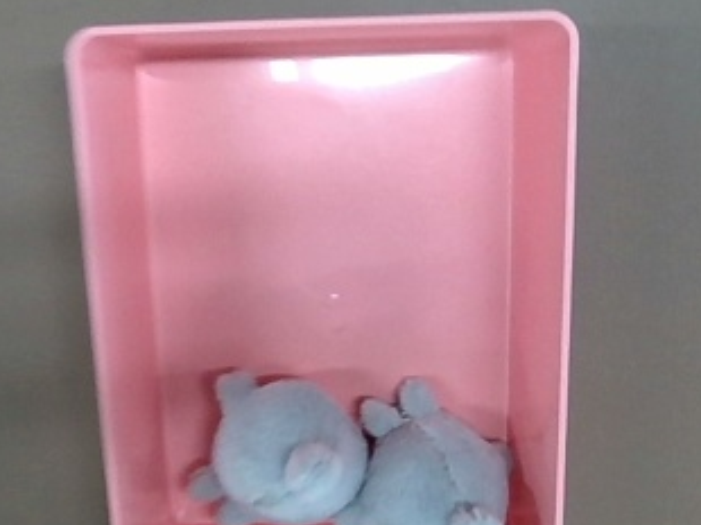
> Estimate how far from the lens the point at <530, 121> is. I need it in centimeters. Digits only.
48.8
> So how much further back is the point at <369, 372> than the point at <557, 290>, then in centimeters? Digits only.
9.7
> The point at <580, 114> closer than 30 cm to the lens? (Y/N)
N.
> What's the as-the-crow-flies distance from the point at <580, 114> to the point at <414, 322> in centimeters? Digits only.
15.8
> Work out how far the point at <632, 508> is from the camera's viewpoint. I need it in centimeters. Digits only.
57.1
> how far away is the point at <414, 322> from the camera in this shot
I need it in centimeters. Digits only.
54.4
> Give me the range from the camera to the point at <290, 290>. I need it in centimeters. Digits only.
53.9
